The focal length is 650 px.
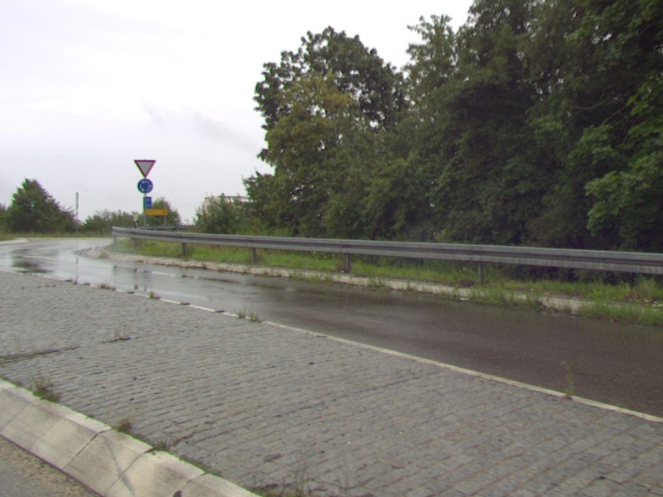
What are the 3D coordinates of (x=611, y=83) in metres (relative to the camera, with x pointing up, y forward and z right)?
(3.67, 14.07, 6.41)

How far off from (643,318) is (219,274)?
1131cm

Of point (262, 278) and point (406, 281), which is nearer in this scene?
point (406, 281)

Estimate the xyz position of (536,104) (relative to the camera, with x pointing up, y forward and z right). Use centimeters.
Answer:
(350, 1563, 513)

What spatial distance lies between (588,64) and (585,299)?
7389 millimetres

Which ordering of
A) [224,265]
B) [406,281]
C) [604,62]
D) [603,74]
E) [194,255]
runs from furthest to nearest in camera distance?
[194,255] → [224,265] → [603,74] → [604,62] → [406,281]

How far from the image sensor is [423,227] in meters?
20.6

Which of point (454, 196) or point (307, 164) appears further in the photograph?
point (307, 164)

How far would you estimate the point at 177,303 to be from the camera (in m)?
9.41

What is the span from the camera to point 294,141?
26.9m

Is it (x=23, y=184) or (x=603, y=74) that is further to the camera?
(x=23, y=184)

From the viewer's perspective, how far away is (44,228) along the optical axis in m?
62.9

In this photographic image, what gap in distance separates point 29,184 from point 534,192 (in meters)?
57.6

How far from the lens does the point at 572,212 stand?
13.6 meters

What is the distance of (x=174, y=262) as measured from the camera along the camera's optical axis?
2042 cm

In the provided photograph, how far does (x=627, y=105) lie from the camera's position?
47.6 ft

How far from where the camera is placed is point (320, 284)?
14089 mm

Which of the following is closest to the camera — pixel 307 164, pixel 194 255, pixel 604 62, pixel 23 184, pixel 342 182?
pixel 604 62

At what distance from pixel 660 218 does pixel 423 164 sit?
12788mm

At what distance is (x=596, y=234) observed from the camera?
41.5 feet

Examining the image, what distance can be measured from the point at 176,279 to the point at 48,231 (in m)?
49.7

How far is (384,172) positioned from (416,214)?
12.4 feet

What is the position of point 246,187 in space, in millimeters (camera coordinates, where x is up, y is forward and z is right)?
(3162, 35242, -4418)
